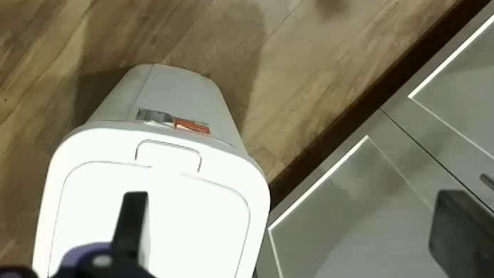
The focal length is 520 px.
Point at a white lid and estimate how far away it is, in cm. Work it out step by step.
Position in the image: (116, 159)
Opposite edges: (44, 192), (263, 229)
Apparent size = √((263 − 44)² + (229 − 192)²) = 222 px
Real size ≈ 30.6 cm
Distance = focal length × real size ÷ apparent size = 520 × 30.6 ÷ 222 = 71.7 cm
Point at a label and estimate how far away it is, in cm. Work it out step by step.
Position in the image: (166, 121)
Opposite edges: (137, 113), (209, 128)
Apparent size = √((209 − 137)² + (128 − 113)²) = 74 px
Real size ≈ 11.1 cm
Distance = focal length × real size ÷ apparent size = 520 × 11.1 ÷ 74 = 78.0 cm
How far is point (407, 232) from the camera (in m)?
0.828
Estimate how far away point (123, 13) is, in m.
1.200
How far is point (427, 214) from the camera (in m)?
0.814
